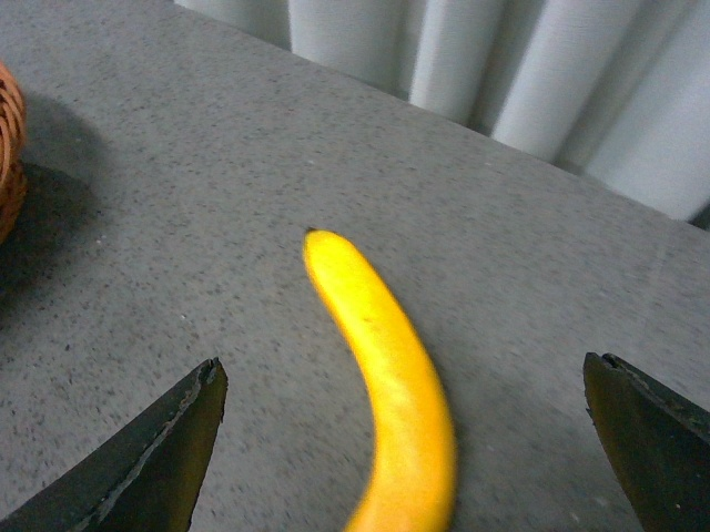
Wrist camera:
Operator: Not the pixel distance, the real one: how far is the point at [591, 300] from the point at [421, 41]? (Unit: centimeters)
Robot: about 21.7 cm
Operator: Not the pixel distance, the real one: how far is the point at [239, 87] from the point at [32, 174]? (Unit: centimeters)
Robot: about 16.4 cm
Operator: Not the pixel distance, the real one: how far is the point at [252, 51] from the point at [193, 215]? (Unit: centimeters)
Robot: about 18.5 cm
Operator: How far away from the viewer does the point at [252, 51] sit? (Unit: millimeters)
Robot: about 386 mm
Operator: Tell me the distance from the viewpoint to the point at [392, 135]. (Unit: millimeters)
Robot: about 335 mm
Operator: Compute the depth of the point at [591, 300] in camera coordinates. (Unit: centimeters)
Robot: about 26.3 cm
